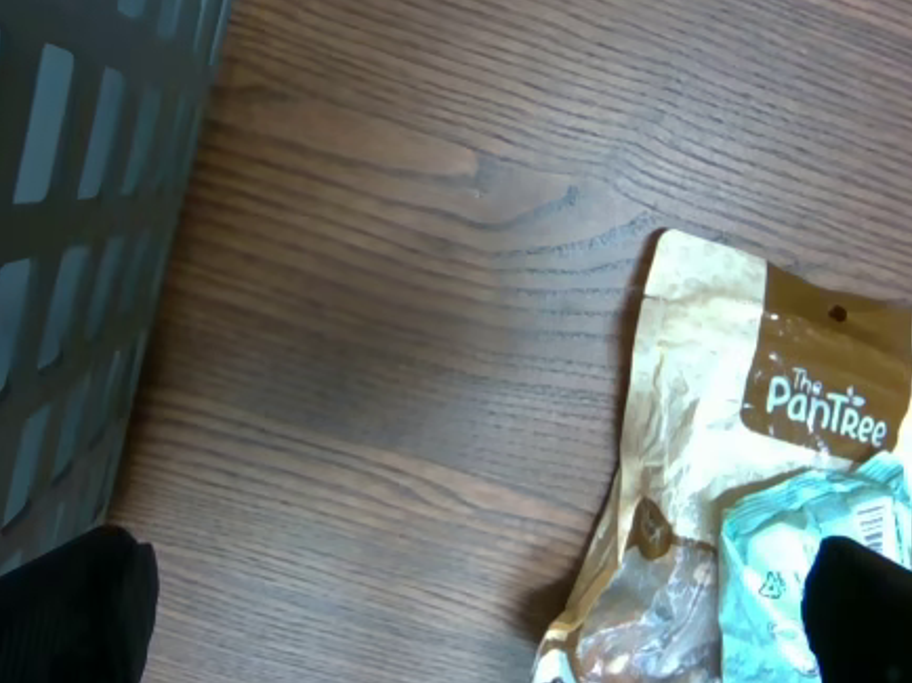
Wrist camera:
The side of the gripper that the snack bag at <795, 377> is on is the right.
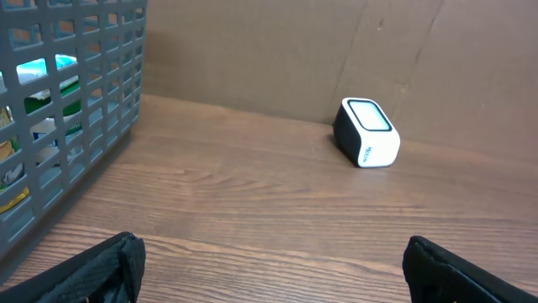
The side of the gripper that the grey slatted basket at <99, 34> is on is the left.
